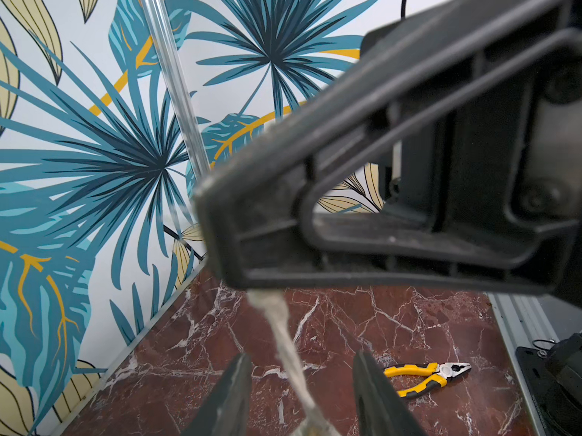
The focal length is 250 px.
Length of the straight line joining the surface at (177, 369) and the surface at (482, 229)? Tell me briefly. About 22.7 inches.
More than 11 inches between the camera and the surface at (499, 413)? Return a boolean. True
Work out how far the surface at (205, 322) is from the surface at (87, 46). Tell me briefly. I'd say 21.6 inches.
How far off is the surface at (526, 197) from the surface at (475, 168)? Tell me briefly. About 0.5 inches, straight-line.
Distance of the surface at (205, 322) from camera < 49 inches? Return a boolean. True
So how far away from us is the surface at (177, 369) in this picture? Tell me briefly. I'd say 19.6 inches.
